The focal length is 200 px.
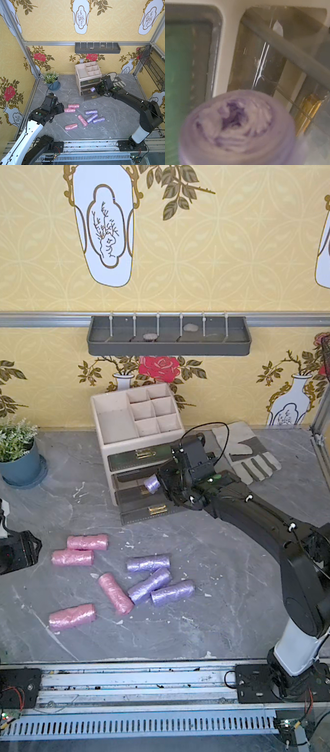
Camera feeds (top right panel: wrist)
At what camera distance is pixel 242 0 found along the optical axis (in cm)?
8.5

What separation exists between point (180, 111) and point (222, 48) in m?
0.037

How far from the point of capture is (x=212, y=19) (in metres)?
0.082

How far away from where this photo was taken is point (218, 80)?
0.101 meters

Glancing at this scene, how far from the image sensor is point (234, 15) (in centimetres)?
8.6

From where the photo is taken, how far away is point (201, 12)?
0.078 meters

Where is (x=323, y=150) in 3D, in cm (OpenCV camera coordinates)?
(10.1, 8.4, 25.0)

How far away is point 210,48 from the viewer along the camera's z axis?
89 mm

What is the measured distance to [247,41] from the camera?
9.9 centimetres

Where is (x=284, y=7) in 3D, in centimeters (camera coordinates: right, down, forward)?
(1.9, -3.5, 10.5)

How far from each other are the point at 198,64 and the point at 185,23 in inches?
0.75

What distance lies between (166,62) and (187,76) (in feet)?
0.040

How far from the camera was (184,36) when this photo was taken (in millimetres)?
79

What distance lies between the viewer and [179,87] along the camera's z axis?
3.62 inches

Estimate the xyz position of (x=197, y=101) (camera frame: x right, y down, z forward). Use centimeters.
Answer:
(-2.5, 1.0, 10.3)
